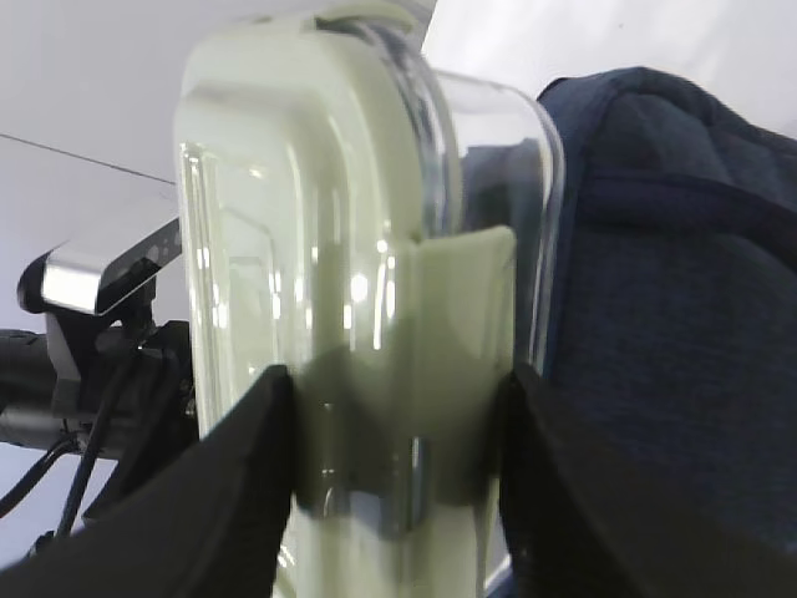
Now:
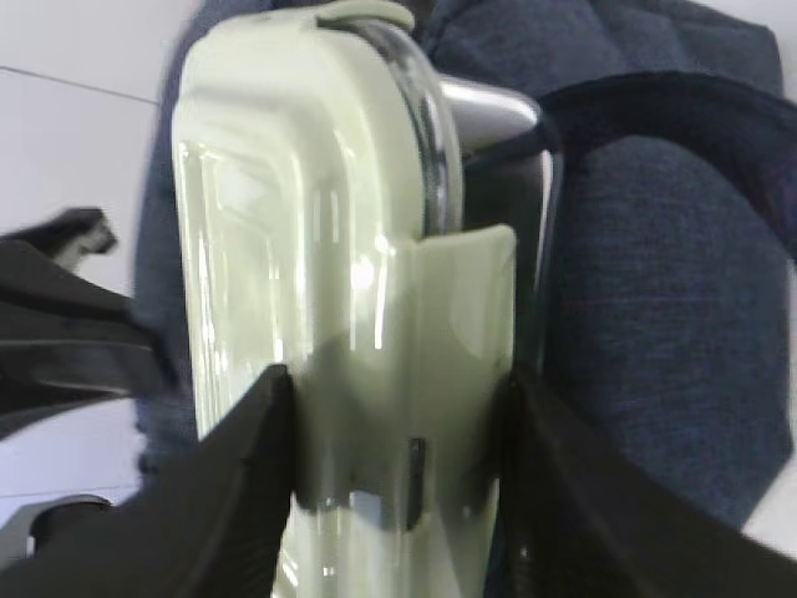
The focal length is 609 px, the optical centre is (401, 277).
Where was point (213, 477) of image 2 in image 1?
on the gripper
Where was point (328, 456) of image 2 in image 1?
moved
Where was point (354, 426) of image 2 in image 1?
moved
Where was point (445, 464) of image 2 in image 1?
moved
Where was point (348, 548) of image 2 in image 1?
moved
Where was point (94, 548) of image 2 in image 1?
on the gripper
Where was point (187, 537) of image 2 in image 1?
on the gripper
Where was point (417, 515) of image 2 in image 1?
moved
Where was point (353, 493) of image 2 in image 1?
moved
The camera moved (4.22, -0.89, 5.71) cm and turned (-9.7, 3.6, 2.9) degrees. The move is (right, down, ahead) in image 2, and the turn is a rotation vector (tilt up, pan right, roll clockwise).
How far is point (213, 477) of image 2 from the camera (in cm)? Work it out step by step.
Same point in image 1: it moves with the camera, so can't triangulate
Depth ≈ 8.0 cm
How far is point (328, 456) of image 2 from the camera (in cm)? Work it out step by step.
Same point in image 1: it moved, so can't triangulate
Depth ≈ 10.3 cm
